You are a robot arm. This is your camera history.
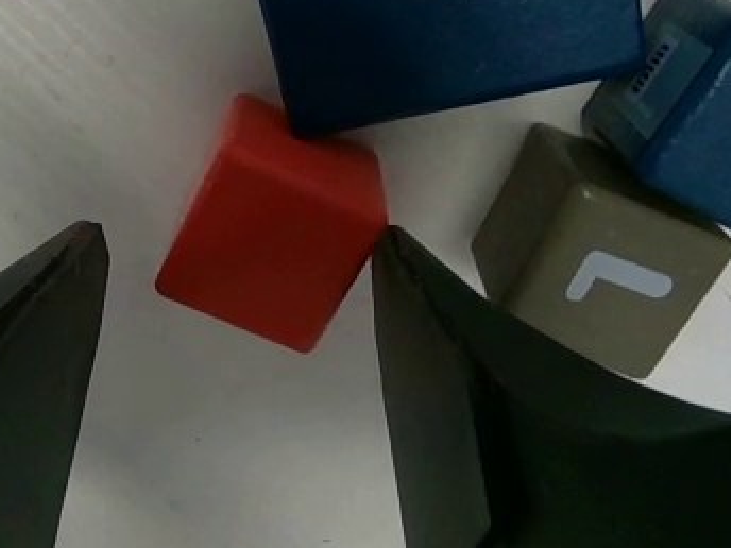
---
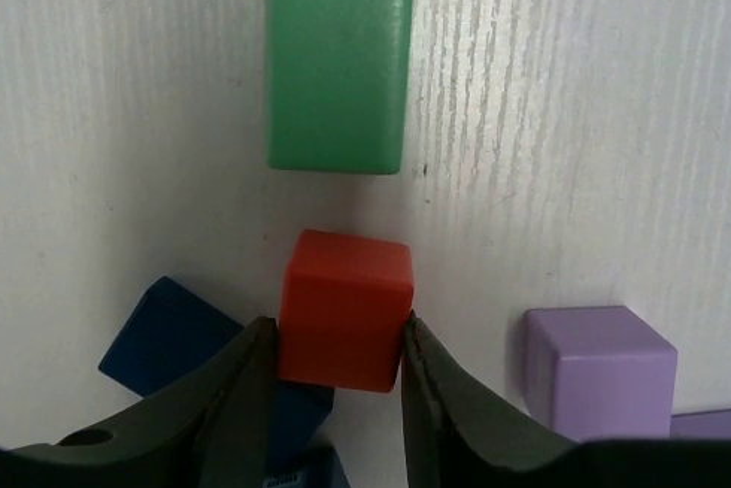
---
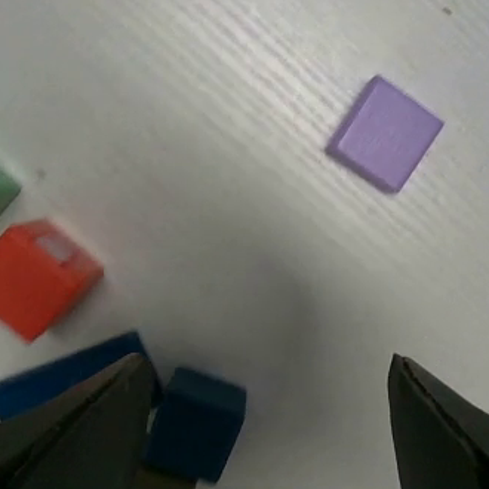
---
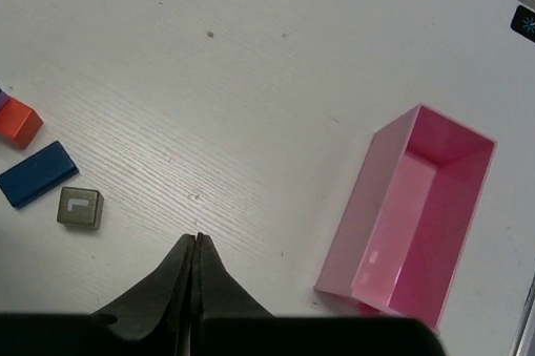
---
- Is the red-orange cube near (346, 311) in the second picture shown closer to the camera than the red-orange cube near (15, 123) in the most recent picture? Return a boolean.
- True
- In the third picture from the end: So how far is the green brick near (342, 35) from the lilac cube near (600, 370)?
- 98 millimetres.
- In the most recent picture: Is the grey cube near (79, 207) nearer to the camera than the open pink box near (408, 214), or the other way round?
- The grey cube.
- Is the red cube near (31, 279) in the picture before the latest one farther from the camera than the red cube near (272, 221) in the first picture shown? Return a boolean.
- True
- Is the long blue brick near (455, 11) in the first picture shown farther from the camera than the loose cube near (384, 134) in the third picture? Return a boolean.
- False
